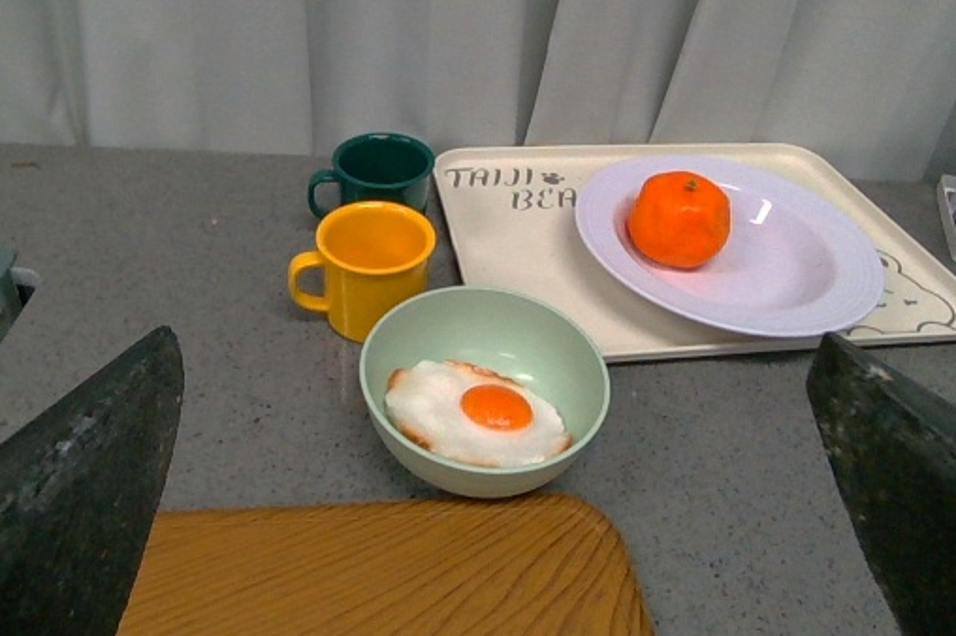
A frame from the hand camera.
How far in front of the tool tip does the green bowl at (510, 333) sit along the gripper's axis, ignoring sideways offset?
283 mm along the approach axis.

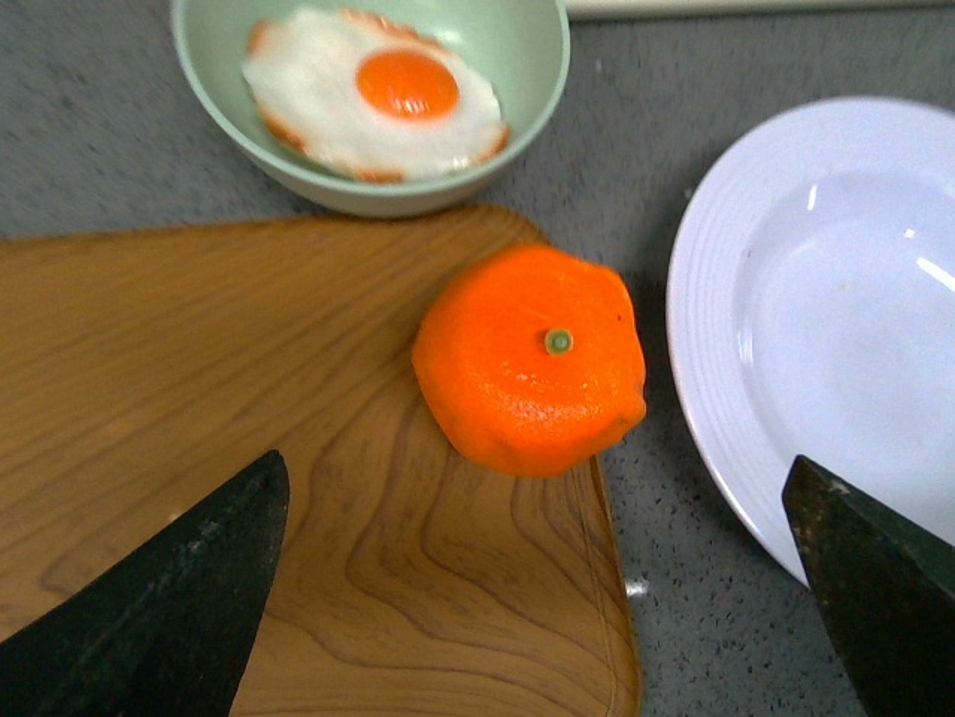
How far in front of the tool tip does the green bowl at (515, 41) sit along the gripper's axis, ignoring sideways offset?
189 mm along the approach axis.

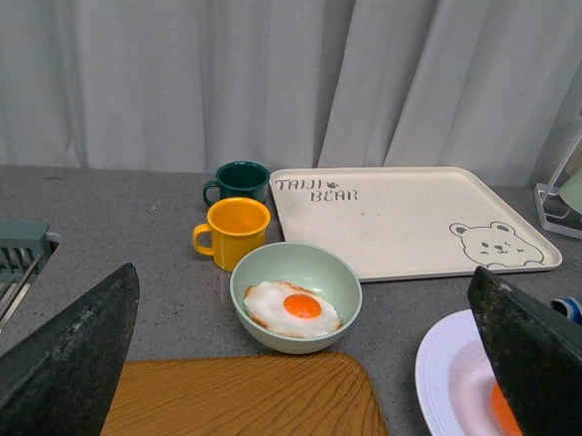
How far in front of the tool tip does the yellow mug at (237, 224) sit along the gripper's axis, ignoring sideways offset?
352 mm along the approach axis.

